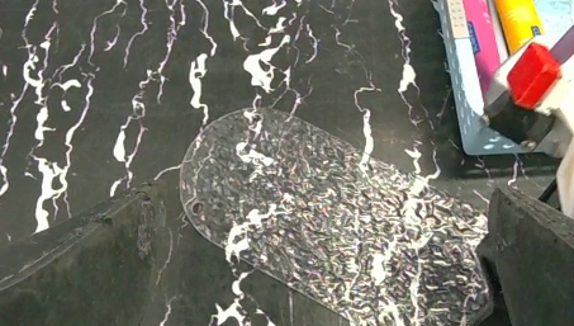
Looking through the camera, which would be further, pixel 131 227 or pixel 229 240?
pixel 229 240

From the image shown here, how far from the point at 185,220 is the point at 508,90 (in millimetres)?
284

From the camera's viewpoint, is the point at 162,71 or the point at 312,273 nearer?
the point at 312,273

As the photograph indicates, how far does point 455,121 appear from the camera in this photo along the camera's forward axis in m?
0.436

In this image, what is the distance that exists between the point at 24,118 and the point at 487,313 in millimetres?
389

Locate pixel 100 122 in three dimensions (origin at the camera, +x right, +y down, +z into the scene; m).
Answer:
(-0.152, -0.034, 0.463)

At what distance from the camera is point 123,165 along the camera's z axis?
447mm

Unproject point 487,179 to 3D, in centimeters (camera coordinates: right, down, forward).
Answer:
(15.6, 1.3, 41.6)

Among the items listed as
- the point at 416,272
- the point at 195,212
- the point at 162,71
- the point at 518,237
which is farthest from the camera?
the point at 162,71

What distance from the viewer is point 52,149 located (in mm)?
457

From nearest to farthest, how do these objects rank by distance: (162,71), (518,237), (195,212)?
(518,237), (195,212), (162,71)

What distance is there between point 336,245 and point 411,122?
0.118m

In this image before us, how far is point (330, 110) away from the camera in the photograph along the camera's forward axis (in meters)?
0.449

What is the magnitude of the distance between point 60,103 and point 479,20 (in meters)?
0.355

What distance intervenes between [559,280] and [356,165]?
0.328 metres

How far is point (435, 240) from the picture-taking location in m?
0.402

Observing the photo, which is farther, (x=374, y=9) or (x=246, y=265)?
(x=374, y=9)

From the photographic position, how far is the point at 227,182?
433 millimetres

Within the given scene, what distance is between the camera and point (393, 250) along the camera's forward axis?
1.321 feet

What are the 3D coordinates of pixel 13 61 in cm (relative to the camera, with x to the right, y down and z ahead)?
(-23.7, -8.9, 49.2)

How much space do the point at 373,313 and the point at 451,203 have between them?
0.334ft

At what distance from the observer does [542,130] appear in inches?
7.88

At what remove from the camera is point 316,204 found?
0.421m
